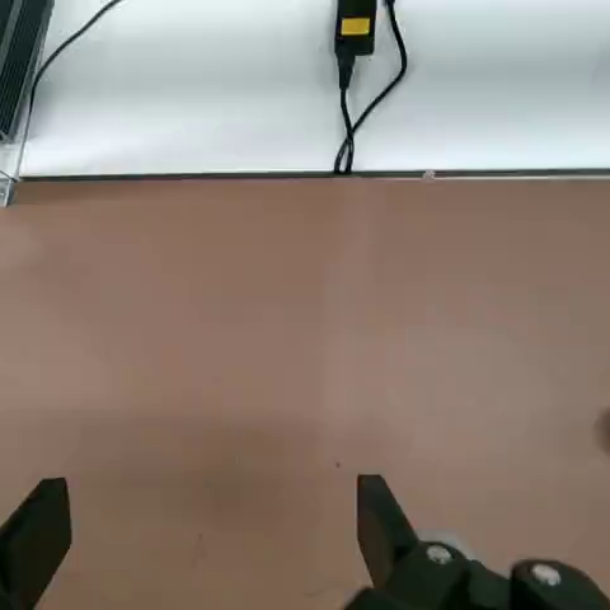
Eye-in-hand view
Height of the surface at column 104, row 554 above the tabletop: 0 mm.
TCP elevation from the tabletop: 354 mm.
